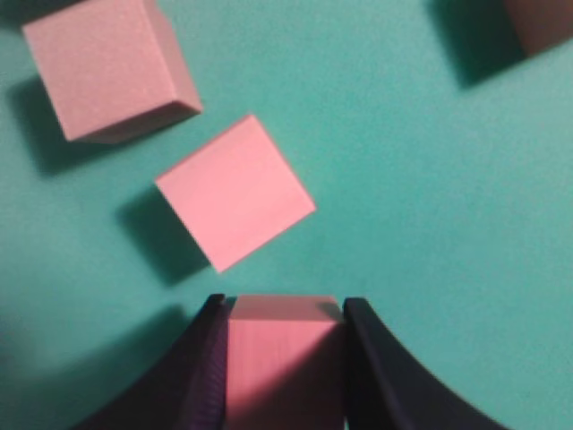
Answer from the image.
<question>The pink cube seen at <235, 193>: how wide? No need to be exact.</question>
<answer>3 centimeters</answer>
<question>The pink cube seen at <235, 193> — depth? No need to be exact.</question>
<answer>11 centimeters</answer>
